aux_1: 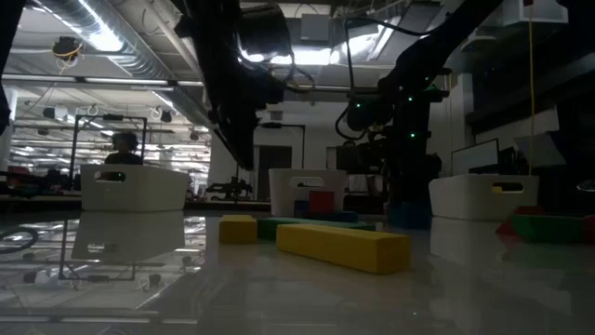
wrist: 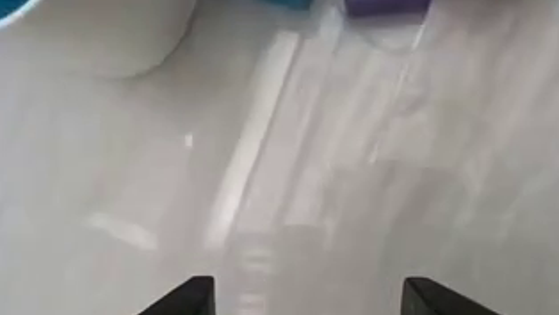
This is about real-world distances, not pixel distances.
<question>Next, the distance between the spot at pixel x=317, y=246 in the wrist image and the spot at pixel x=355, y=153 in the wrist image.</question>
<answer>About 3.1 centimetres, straight-line.</answer>
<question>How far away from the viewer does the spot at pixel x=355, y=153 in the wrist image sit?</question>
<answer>18.2 centimetres from the camera.</answer>
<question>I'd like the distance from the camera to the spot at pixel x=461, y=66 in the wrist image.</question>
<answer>Its depth is about 18.0 centimetres.</answer>
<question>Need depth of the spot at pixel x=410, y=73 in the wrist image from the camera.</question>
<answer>Estimated at 18.2 centimetres.</answer>
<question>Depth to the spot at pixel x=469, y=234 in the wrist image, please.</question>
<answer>Approximately 17.5 centimetres.</answer>
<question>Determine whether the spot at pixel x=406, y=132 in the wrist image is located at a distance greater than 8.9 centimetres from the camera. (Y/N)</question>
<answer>Y</answer>
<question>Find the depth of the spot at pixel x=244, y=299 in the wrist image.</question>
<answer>The depth is 18.3 centimetres.</answer>
